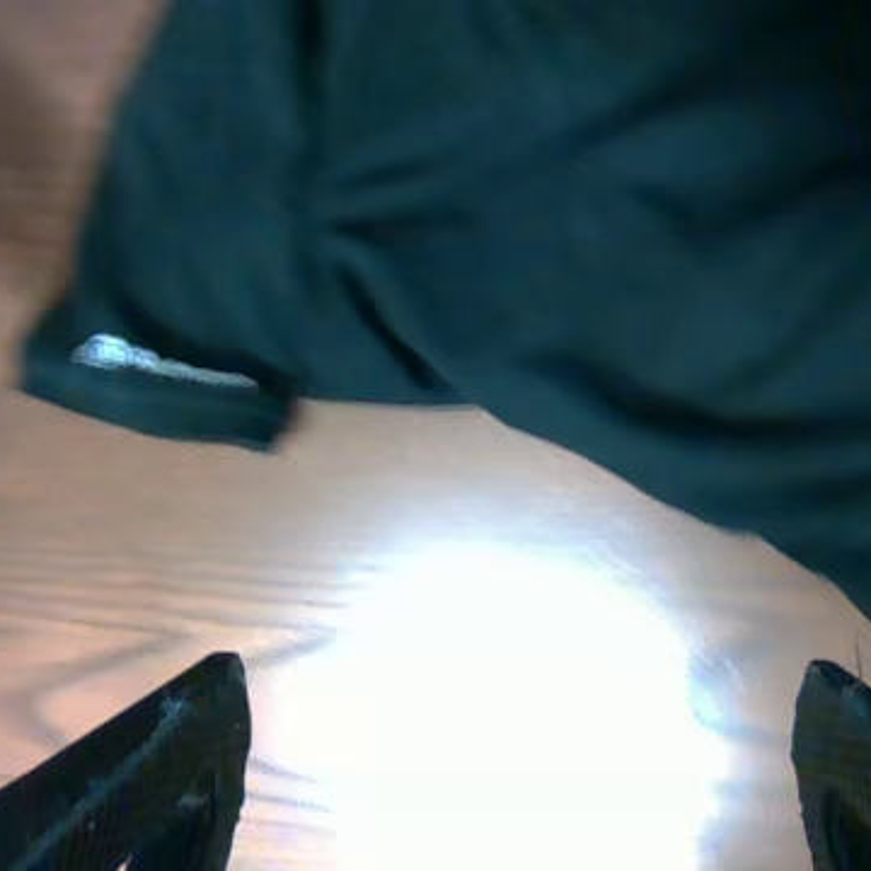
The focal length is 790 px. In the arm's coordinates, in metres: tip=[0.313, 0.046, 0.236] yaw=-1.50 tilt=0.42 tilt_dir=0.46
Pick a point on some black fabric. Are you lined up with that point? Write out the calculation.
Black fabric: at (855, 262)
Going straight down, the gripper lands at: (622, 493)
Gap right in the picture ≈ 0.092 m
Gap up in the picture ≈ 0.096 m
Picture right, in the arm's axes = (cos(yaw), sin(yaw)) = (cos(-1.50), sin(-1.50)) = (0.071, -0.997)
Picture up, in the arm's axes = (-sin(yaw), cos(yaw)) = (0.997, 0.071)
Move = gap right × picture right + gap up × picture up = 0.092 × (0.071, -0.997) + 0.096 × (0.997, 0.071) = (0.102, -0.085) m
New position = tip + move = (0.313, 0.046) + (0.102, -0.085) = (0.415, -0.039) m
Distance to move = √(0.102² + (-0.085)²) = 0.133 m
Lined up (within 0.02 m)? 0.133 ≥ 0.02, so no
